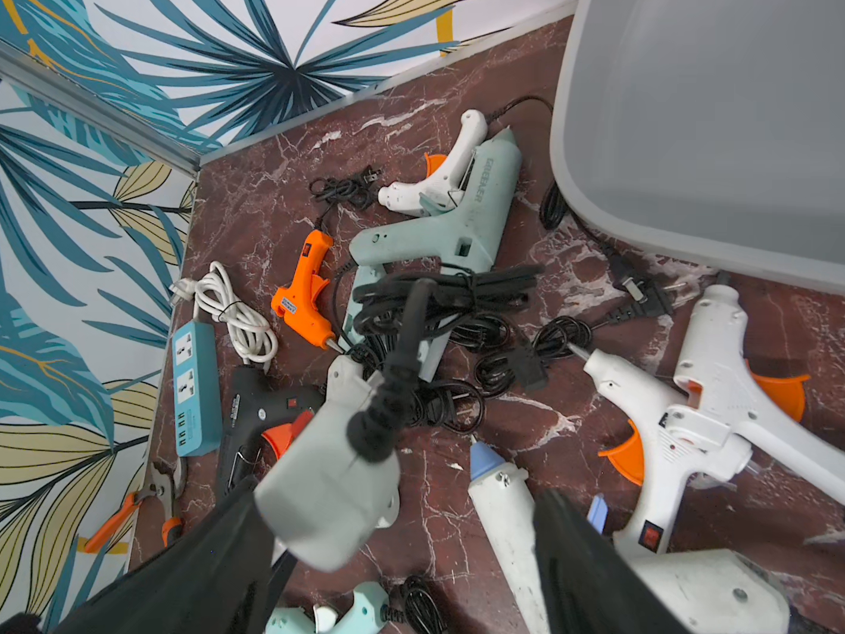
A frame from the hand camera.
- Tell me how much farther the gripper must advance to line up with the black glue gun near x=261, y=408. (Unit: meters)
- The gripper's remaining advance to be level with the black glue gun near x=261, y=408 is 0.27 m.
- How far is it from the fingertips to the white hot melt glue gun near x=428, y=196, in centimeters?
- The separation between the fingertips and the white hot melt glue gun near x=428, y=196 measures 34 cm.
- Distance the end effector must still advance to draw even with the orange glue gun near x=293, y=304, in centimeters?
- Projected onto the approach axis, the distance from the fingertips to the orange glue gun near x=293, y=304 comes to 35 cm.
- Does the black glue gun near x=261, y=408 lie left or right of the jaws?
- With the gripper as reference, the black glue gun near x=261, y=408 sits to the left.
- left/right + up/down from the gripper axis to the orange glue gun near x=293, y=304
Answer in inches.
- In the gripper's frame, pointing the fingers straight at the orange glue gun near x=293, y=304 calls for a shift of 5 in left and 6 in down.
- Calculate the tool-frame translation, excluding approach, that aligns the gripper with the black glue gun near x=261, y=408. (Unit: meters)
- The in-plane displacement from the gripper axis to the black glue gun near x=261, y=408 amounts to 0.15 m left and 0.22 m down.
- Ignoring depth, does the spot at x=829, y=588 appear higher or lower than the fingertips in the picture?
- In the picture, the spot at x=829, y=588 appears lower than the fingertips.
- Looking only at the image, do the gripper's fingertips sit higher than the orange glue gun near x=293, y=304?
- No.
